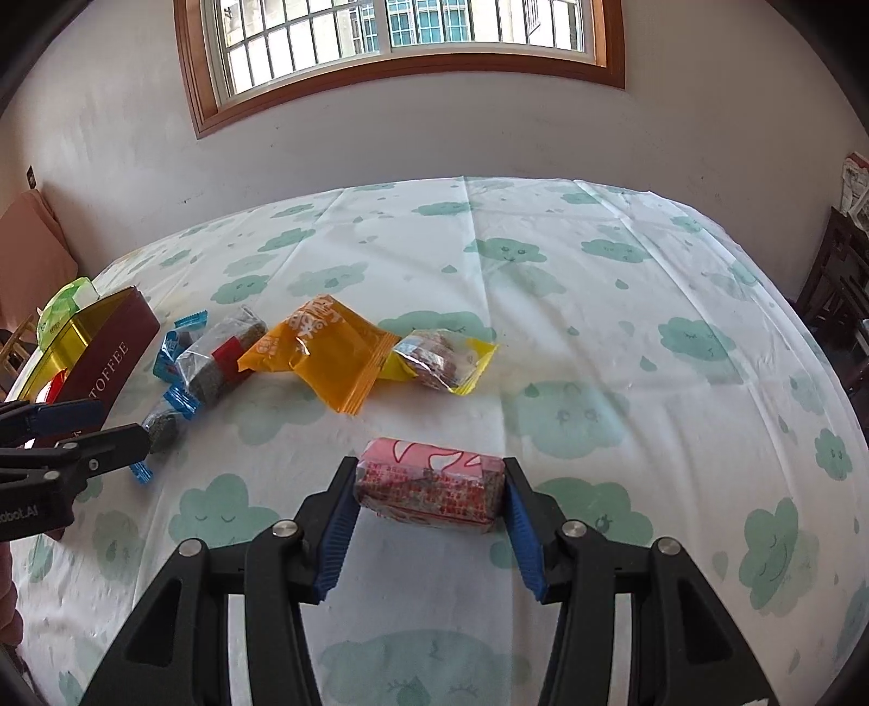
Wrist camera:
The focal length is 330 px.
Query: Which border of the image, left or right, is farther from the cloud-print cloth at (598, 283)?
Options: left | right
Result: left
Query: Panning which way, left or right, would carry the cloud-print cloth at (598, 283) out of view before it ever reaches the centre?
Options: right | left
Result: left
